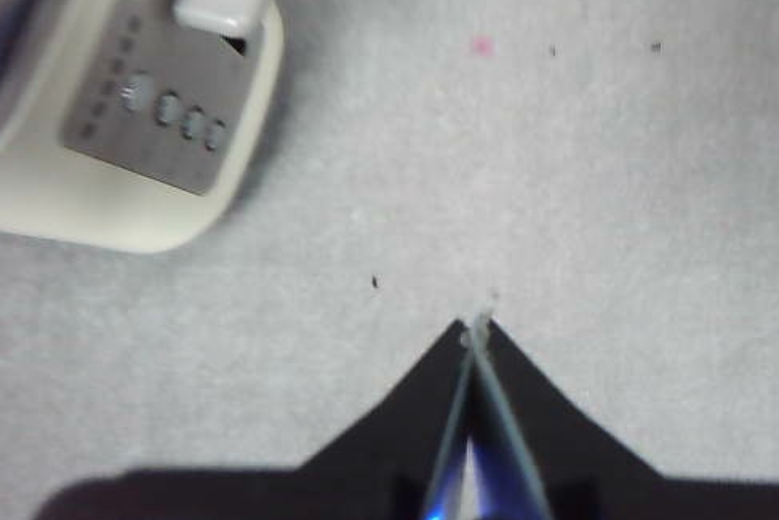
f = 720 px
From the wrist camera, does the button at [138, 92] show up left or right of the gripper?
left
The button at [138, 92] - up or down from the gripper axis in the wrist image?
up
